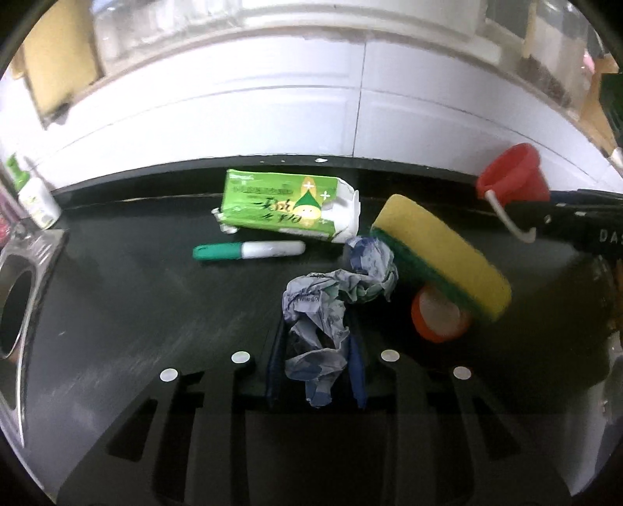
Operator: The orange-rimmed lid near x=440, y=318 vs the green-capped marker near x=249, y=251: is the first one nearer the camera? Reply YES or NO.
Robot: YES.
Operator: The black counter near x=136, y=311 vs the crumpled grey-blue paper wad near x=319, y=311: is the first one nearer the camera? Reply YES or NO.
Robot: NO.
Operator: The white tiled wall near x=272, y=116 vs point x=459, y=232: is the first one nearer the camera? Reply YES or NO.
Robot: YES.
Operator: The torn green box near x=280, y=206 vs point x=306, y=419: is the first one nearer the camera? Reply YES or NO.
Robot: NO.
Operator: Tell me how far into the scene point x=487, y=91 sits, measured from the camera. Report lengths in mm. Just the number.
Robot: 137
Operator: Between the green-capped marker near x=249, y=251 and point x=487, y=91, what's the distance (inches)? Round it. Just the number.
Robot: 11
